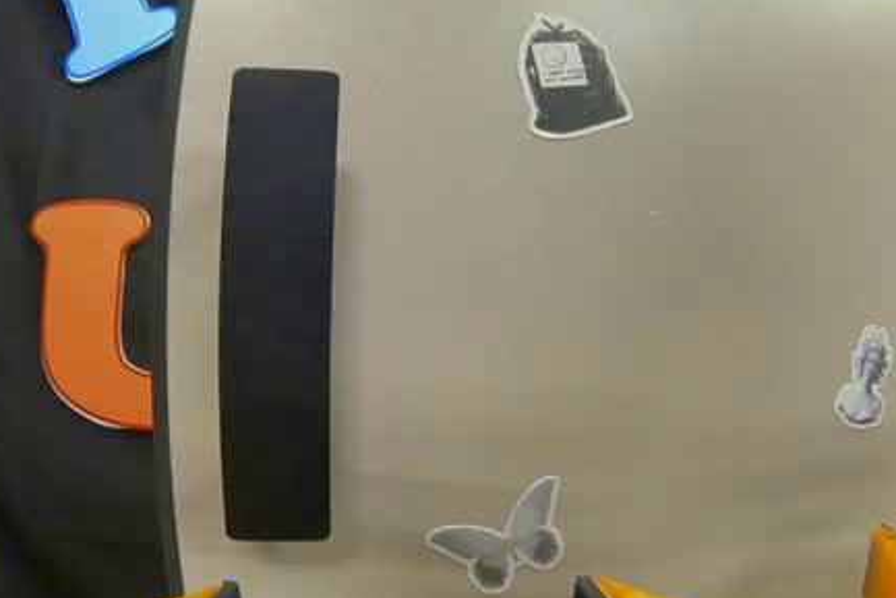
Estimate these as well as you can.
Operator: After swapping the long black handle with the butterfly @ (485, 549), is the long black handle on the right or left side of the butterfly, as seen by the camera?
Robot: right
Operator: Does nudging the long black handle on its right side, as the camera sees it, move it closer or farther, relative to the butterfly?
Robot: farther
